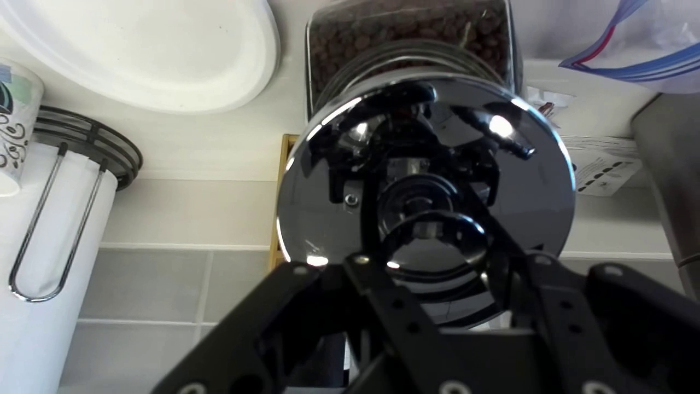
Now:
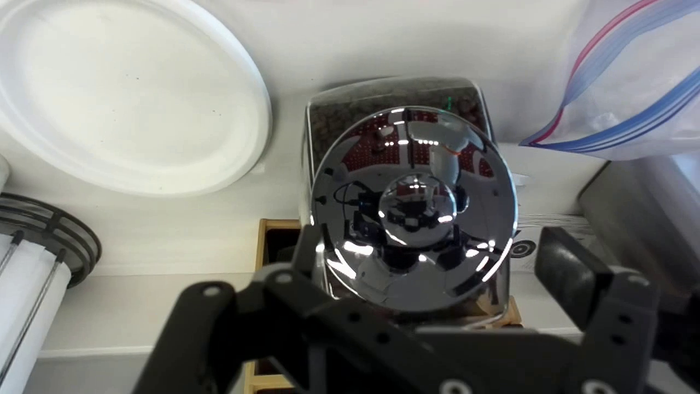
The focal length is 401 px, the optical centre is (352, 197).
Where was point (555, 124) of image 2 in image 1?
[605, 42]
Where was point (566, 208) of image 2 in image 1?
[616, 131]
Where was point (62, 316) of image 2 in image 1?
[117, 214]
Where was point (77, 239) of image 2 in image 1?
[117, 149]
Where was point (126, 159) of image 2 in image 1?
[143, 76]
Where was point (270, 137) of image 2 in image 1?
[280, 54]
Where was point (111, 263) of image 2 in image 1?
[152, 168]
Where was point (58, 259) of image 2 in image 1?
[101, 168]
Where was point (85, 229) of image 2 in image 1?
[122, 139]
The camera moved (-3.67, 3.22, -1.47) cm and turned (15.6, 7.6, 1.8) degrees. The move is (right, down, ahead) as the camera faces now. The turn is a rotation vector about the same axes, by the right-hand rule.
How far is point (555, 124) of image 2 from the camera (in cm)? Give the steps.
Match in image 1: (605, 42)
Lens distortion: small
With the camera's turn undone = (605, 42) rotated by (-15.6, -7.6, -1.8) degrees = (520, 158)
Shift in x = 520 - 555 = -35 px
Pixels from centre = 520 - 352 = 168 px
Depth = (focal length * move right - pixels from centre * move ahead) / shift = (401 * (-3.67) - 168 * (-1.47)) / (-35) = (-1471.67 - (-246.96)) / (-35) = -1224.71 / (-35) = 35.0 cm
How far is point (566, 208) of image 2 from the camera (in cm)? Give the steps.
Match in image 1: (616, 131)
Lens distortion: small
With the camera's turn undone = (616, 131) rotated by (-15.6, -7.6, -1.8) degrees = (543, 235)
Shift in y = 235 - 208 = 27 px
Pixels from centre = 235 - 197 = 38 px
Depth = (focal length * move down - pixels from centre * move ahead) / shift = (401 * 3.22 - 38 * (-1.47)) / 27 = (1291.22 - (-55.86)) / 27 = 1347.08 / 27 = 49.9 cm
